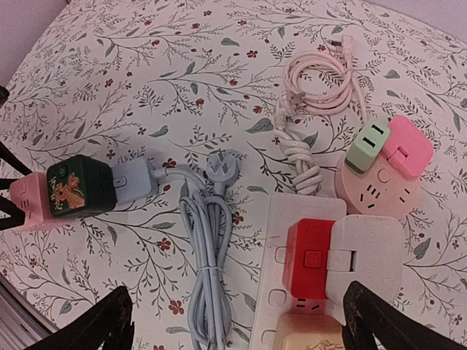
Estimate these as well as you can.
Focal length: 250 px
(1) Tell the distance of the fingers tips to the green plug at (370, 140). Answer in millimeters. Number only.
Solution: 183
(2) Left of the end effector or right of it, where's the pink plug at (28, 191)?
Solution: left
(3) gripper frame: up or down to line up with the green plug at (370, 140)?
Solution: up
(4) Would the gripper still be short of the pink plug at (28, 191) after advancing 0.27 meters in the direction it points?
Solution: no
